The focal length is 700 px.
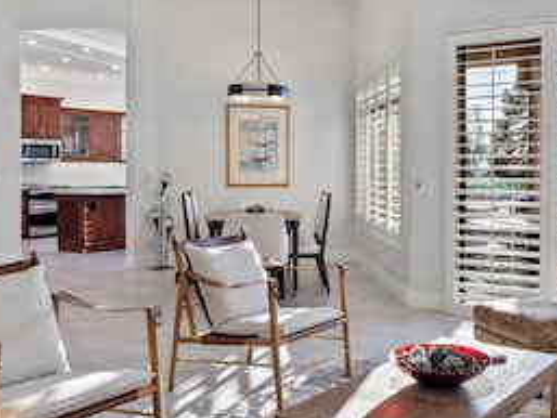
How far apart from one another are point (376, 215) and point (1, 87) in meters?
4.66

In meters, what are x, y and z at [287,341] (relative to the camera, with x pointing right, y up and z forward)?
(0.06, -0.68, 3.59)

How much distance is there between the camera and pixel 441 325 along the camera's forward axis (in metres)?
5.20

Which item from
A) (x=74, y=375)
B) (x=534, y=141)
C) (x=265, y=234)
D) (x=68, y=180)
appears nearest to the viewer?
(x=74, y=375)

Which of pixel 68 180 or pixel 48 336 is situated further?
pixel 68 180

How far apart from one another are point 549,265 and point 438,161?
1.28 metres

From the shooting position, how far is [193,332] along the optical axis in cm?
389

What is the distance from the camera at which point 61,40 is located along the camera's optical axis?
1094 cm

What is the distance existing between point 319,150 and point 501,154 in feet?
13.3

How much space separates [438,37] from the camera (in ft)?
18.6

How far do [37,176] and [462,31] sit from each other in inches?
406

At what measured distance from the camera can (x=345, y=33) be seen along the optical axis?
29.6 ft

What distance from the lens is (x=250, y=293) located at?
3918mm

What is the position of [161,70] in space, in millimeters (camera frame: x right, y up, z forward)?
(-1358, 1665, 8768)

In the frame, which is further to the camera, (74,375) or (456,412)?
(74,375)

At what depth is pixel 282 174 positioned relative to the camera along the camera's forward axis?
29.6ft

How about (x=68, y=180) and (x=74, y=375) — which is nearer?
(x=74, y=375)

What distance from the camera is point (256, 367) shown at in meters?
4.18

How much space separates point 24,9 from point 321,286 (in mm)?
4990

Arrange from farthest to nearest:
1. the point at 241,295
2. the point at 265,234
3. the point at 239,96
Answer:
the point at 239,96
the point at 265,234
the point at 241,295

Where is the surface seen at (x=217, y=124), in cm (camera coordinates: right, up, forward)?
(-71, 105, 896)

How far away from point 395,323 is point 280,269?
174cm

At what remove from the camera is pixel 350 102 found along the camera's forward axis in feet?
29.8
